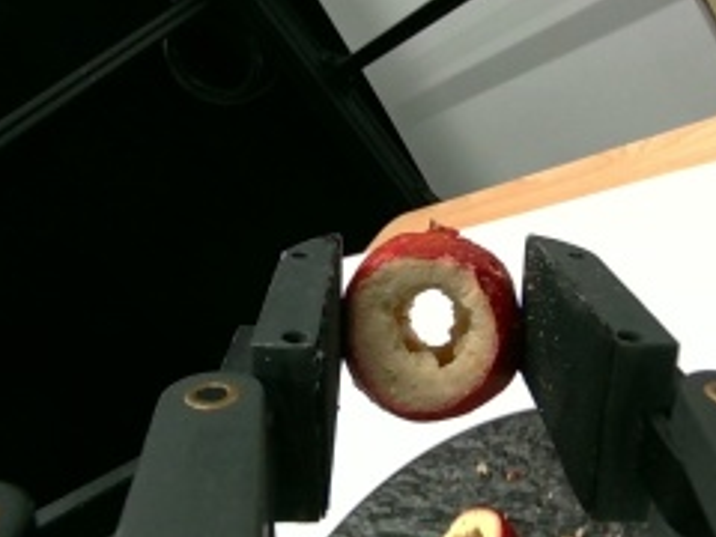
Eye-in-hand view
estimated depth of the spot at pixel column 102, row 88 (metres) = 1.37
the spot at pixel column 562, row 332 camera range (metres) = 0.09
range to the spot at pixel column 323, row 386 (metres) = 0.08
the spot at pixel column 269, row 243 camera distance (metres) = 1.57
the spot at pixel column 264, row 264 vs the spot at pixel column 562, row 323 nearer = spot at pixel column 562, row 323
estimated depth of the spot at pixel column 323, row 79 (metres) = 1.50
estimated 3D distance, the spot at pixel column 264, row 264 to the spot at pixel column 102, row 88 (metres) = 0.52
real distance the spot at pixel column 323, row 386 to the spot at pixel column 323, row 79 (metres) = 1.50
